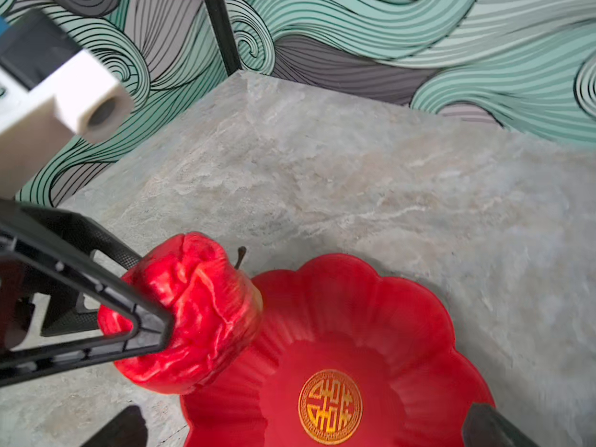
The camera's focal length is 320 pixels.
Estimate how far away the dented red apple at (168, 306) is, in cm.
14.9
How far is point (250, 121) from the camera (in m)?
0.62
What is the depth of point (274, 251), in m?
0.43
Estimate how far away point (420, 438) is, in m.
0.27
